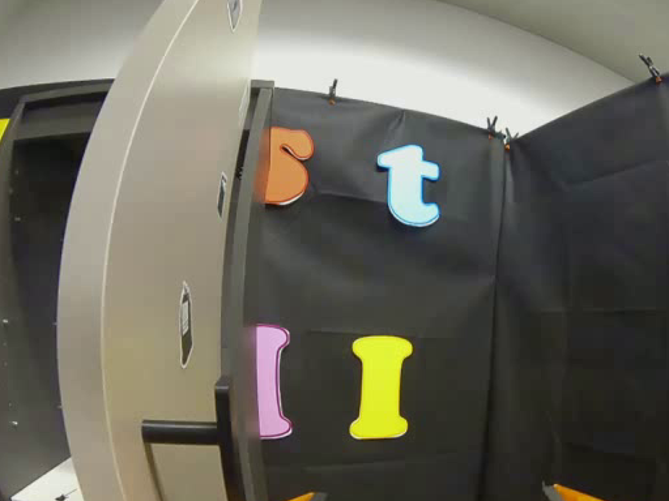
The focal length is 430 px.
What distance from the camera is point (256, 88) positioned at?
0.46 meters

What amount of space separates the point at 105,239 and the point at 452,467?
1.01 meters

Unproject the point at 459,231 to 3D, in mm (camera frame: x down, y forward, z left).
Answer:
(-57, 1011, -307)

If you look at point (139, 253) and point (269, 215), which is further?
point (269, 215)

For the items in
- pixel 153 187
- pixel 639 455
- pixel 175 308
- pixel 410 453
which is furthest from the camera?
pixel 410 453

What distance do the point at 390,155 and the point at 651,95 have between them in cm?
63.6

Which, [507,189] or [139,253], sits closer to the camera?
[139,253]

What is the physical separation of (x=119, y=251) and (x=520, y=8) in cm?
235.5

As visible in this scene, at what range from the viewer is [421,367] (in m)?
0.91

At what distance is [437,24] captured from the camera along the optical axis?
1.50 meters

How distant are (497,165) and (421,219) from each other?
326 mm

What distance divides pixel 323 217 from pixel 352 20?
958 millimetres

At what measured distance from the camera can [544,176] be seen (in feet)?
3.02

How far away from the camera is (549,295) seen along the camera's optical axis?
80.5cm

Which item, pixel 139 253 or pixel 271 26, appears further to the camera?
pixel 271 26

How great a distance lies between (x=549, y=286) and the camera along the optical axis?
0.81 meters

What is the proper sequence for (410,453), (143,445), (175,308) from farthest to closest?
(410,453) > (175,308) > (143,445)

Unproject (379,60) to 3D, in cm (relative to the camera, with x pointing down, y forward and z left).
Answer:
(-74.7, 131.6, -11.6)

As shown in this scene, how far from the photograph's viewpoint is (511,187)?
1043mm

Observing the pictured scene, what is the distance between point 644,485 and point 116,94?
2.640 feet

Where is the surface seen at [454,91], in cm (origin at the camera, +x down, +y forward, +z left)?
(-66.1, 137.6, -39.2)

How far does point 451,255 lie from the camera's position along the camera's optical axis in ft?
3.25

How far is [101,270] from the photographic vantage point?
9.1cm
